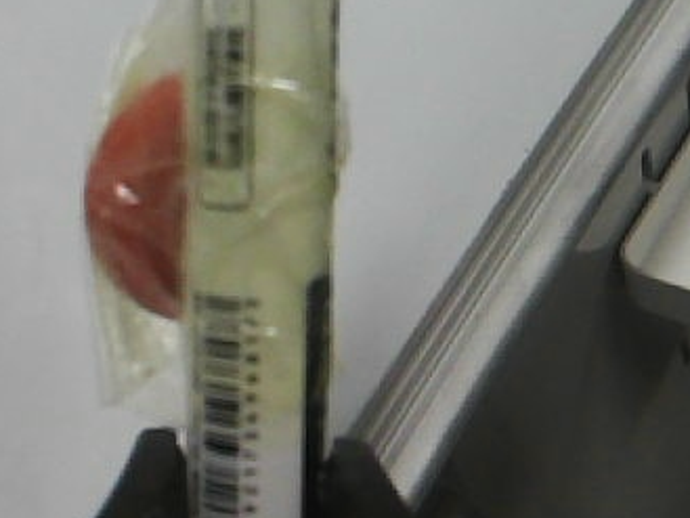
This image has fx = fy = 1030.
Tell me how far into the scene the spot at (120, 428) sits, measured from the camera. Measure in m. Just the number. 0.189
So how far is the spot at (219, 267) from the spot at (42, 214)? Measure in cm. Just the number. 11.3
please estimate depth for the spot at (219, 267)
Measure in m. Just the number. 0.090
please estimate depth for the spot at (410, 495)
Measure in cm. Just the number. 20.6
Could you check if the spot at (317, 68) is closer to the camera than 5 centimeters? No
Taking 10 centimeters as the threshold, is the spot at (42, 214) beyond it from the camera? Yes
